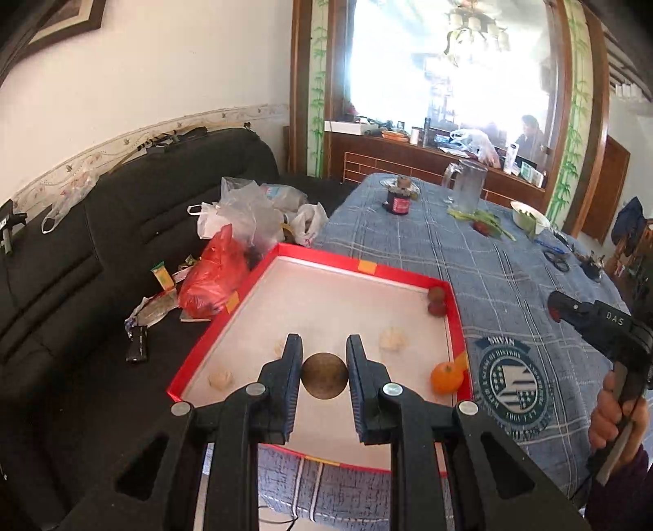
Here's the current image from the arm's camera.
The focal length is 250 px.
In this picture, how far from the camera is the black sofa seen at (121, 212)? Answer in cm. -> 66.0
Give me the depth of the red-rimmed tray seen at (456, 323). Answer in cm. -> 27.7
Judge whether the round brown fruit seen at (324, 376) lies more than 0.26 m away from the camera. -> no
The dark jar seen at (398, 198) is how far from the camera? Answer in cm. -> 53.9
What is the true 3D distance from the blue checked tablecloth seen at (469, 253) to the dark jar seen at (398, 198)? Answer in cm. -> 20.2
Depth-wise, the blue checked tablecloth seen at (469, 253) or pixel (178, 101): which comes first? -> blue checked tablecloth seen at (469, 253)
